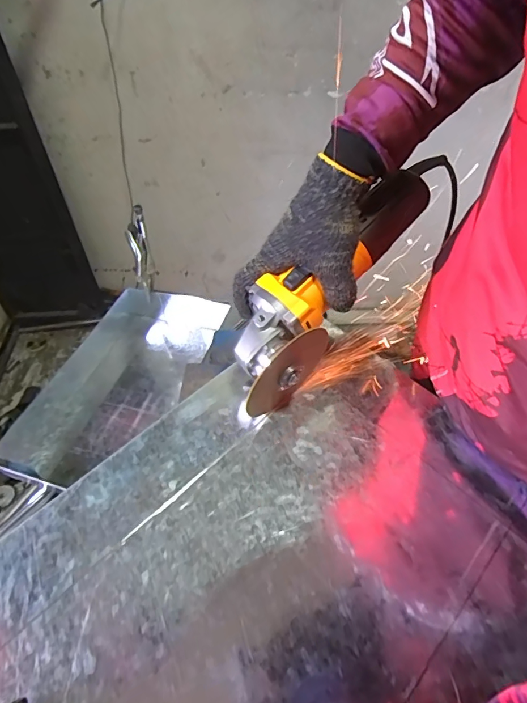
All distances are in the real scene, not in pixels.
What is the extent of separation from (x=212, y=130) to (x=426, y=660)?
1.196 meters

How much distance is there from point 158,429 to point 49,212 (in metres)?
1.104

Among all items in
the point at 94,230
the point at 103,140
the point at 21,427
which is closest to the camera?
the point at 21,427

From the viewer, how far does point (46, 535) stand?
0.367 metres

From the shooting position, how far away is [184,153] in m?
1.202

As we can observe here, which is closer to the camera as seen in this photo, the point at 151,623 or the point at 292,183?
the point at 151,623

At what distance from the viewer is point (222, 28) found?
36.78 inches

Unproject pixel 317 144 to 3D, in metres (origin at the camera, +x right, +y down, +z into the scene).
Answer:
(0.152, -0.586, 1.169)

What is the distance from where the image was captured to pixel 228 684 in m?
0.315

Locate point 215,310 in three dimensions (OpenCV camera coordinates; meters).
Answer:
(-0.090, -0.080, 0.802)

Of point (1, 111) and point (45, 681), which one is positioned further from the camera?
point (1, 111)

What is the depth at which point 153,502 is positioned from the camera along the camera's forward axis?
1.268ft

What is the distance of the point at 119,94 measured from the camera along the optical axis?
1.041 metres

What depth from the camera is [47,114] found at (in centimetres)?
113.2

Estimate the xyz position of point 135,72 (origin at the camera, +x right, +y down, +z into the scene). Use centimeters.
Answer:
(-31.5, -68.8, 100.4)

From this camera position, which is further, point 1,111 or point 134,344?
point 1,111

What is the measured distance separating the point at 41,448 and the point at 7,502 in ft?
2.042

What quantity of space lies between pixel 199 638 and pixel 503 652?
0.218 meters

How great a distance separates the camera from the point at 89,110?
112.9 cm

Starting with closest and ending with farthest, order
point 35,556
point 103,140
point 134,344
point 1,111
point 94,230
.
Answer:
point 35,556, point 134,344, point 1,111, point 103,140, point 94,230

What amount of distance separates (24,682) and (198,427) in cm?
21.3

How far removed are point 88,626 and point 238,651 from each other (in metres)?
0.111

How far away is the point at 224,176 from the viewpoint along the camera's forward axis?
1270 millimetres
